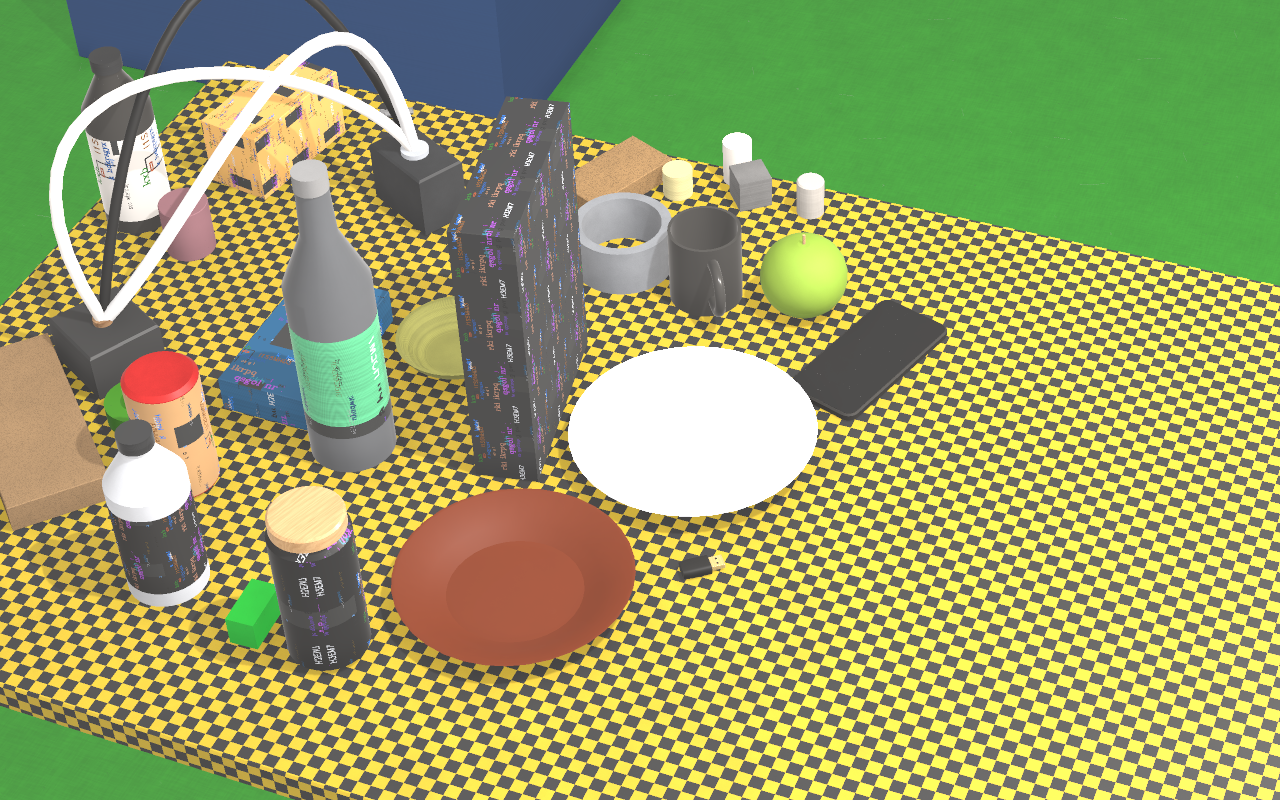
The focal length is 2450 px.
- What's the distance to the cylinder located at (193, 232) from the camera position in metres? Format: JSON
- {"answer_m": 2.35}
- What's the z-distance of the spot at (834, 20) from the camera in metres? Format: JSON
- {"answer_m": 4.07}
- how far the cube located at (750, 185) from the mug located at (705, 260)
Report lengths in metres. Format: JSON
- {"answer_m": 0.17}
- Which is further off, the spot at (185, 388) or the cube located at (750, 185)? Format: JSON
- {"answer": "cube located at (750, 185)"}
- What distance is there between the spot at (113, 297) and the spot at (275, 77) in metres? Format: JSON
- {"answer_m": 0.26}
